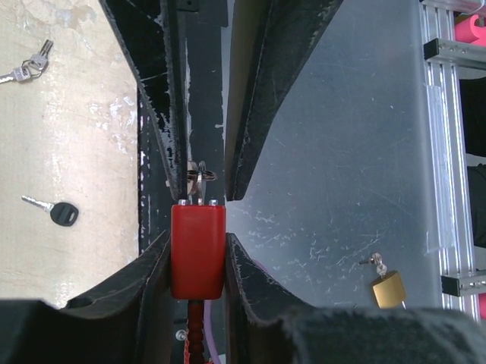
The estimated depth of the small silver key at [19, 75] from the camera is 373 millimetres.
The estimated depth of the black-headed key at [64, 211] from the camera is 374 millimetres.
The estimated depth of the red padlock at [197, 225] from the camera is 107 millimetres.
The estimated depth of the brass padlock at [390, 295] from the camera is 500 millimetres.
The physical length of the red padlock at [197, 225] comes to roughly 31 millimetres.
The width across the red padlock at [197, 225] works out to 17 millimetres.
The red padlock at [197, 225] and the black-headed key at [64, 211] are 318 millimetres apart.
